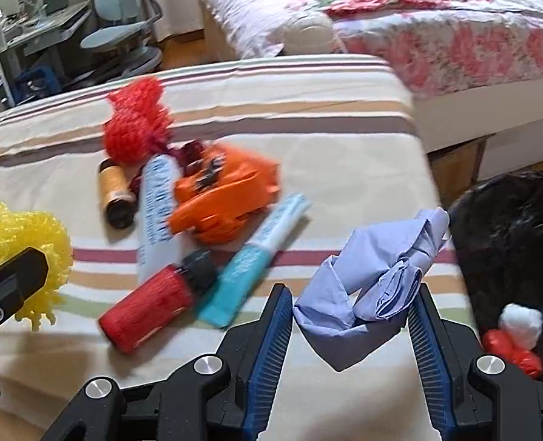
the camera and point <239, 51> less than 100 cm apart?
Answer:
Yes
